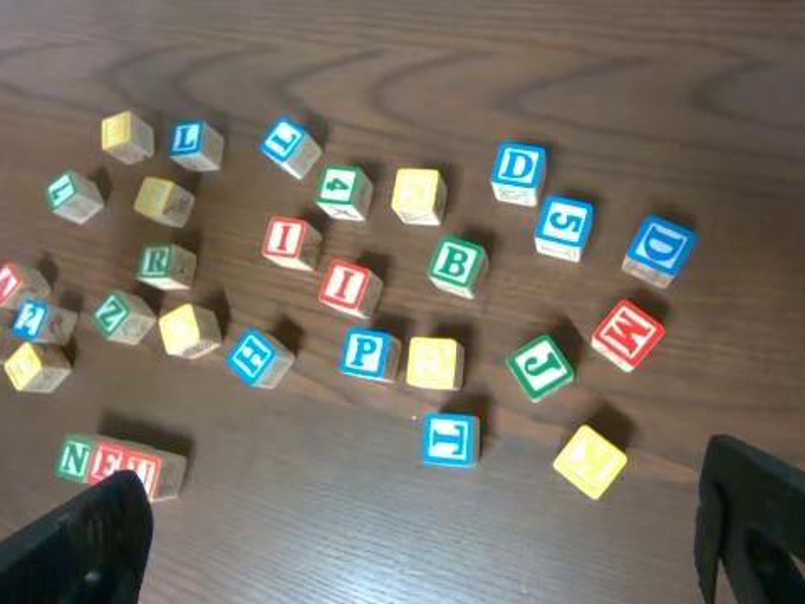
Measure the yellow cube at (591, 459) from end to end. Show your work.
Physical size ≈ 3.0 cm
Endpoints: (574, 483), (606, 440)
Size in pixels = sqrt((606 - 574)^2 + (483 - 440)^2) = 54 px
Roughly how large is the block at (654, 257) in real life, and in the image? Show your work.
Physical size ≈ 3.8 cm
Endpoints: (643, 280), (673, 224)
Size in pixels = sqrt((673 - 643)^2 + (280 - 224)^2) = 64 px
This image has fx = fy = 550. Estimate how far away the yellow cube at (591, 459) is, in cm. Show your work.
Distance = focal length * physical size / size in pixels = 550 * 3.0 / 54 = 30.6 cm
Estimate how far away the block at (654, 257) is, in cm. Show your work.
Distance = focal length * physical size / size in pixels = 550 * 3.8 / 64 = 32.7 cm
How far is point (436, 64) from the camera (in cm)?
43.1
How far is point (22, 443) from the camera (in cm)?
45.8
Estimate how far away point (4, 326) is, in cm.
49.4
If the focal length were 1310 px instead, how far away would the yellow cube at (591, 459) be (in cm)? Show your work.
Distance = focal length * physical size / size in pixels = 1310 * 3.0 / 54 = 72.8 cm
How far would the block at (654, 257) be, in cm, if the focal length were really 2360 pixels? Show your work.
Distance = focal length * physical size / size in pixels = 2360 * 3.8 / 64 = 140.1 cm
